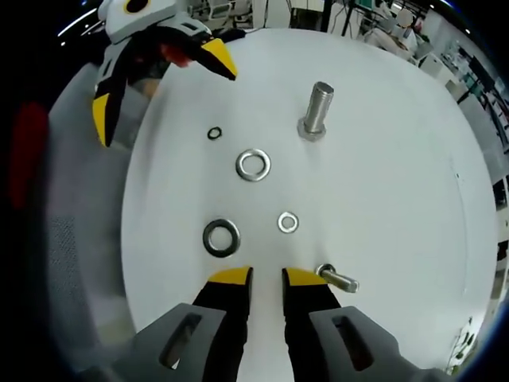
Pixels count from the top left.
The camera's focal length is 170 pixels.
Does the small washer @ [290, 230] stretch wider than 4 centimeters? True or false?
false
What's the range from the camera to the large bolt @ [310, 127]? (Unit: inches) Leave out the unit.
6.4
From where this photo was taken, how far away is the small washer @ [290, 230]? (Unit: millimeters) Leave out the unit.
150
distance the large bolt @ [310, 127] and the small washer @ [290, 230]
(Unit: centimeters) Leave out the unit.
10.6
